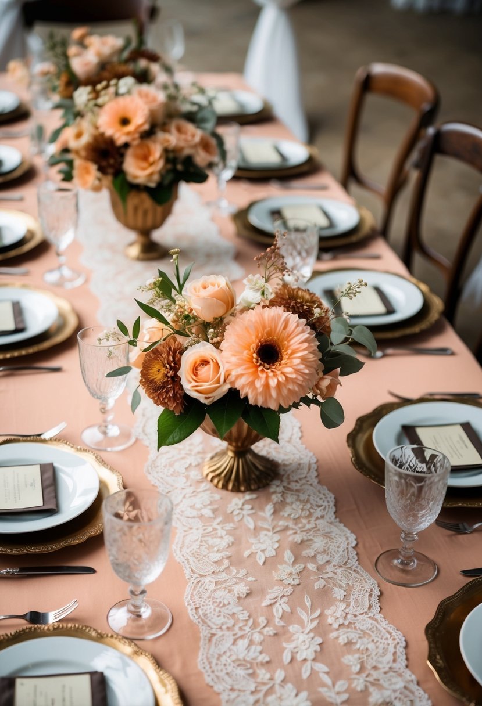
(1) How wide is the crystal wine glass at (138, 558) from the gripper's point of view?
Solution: roughly 7 cm
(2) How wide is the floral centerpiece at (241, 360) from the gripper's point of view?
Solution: roughly 36 cm
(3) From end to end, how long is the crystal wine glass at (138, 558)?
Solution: roughly 19 cm
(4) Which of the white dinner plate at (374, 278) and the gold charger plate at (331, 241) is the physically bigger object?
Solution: the gold charger plate
